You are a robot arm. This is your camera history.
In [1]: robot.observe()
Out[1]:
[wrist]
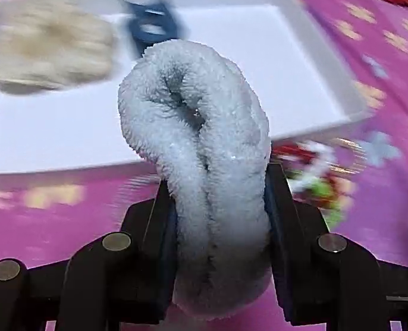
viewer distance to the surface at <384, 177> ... 305 mm.
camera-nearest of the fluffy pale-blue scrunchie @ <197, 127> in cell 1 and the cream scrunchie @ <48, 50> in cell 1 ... The fluffy pale-blue scrunchie.
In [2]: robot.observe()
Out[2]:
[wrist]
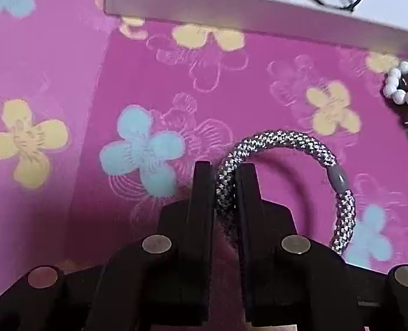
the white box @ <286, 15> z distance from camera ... 190 mm.
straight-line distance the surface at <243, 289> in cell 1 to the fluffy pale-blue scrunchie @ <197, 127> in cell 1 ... 46 mm.
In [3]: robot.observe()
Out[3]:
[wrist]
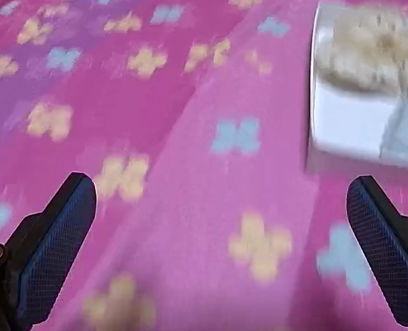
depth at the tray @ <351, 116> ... 275 mm.
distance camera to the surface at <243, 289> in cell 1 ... 98 mm.
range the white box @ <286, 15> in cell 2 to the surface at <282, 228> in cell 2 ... 143 mm.
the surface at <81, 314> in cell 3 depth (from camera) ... 183 mm.
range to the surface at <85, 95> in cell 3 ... 299 mm.
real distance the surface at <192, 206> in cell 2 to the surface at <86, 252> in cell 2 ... 64 mm.
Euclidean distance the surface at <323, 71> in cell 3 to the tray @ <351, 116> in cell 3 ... 47 mm.
